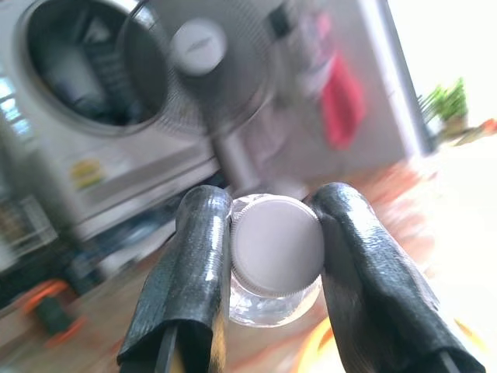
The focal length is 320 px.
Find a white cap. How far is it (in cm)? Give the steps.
Position in the image: (276, 236)
Edges: (277, 196), (277, 296)
Span in the image = 296 - 196 = 100 px
Actual span ≈ 2.7 cm
Distance = focal length × actual span / span in the image = 320 × 2.7 / 100 = 8.6 cm
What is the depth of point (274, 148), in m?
1.144
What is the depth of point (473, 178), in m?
0.520
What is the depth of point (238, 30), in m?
0.703
